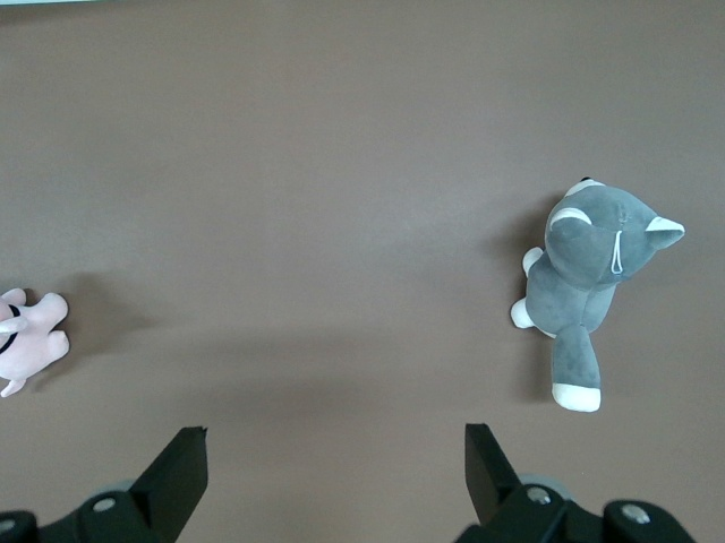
Give me the in-plane correction for aiming the gripper at the grey husky plush. In millimetres, please.
right: 266 and up: 66
Depth reading at the grey husky plush, in millimetres? Number only.
461
